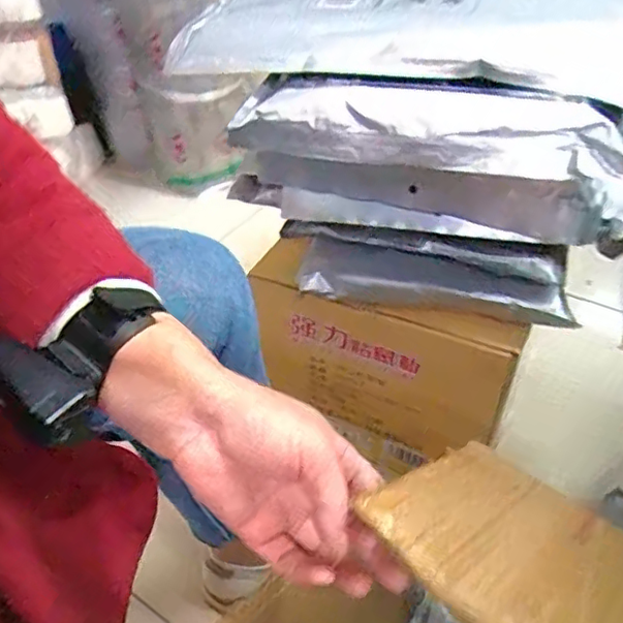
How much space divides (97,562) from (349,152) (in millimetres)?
360

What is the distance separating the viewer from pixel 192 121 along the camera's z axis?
1.37m

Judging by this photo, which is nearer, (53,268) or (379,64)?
(53,268)

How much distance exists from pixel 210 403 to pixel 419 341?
399 mm

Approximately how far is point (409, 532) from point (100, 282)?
201mm

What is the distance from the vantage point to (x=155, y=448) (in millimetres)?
312

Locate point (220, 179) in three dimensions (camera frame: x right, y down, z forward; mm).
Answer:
(-203, -293, 1378)

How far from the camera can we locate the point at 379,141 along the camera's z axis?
46.6 cm

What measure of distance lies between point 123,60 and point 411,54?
1059mm

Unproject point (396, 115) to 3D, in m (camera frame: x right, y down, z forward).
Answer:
(0.062, -0.144, 0.465)

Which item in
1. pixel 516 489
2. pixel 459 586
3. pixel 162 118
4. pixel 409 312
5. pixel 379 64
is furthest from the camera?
pixel 162 118

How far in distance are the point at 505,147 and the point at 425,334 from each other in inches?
9.72

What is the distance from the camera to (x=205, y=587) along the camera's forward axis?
2.262 feet

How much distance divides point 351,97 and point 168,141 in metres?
1.02

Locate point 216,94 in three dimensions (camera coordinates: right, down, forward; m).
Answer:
(-0.202, -0.457, 1.321)

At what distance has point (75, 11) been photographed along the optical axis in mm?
1386

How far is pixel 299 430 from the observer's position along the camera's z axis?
0.30m

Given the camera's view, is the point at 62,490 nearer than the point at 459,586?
No

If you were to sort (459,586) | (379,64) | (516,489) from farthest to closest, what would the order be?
1. (379,64)
2. (516,489)
3. (459,586)

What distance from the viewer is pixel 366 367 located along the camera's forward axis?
71.9 centimetres

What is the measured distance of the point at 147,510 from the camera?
1.515 feet

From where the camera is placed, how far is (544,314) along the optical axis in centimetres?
59.5

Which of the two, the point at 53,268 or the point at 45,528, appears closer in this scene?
the point at 53,268
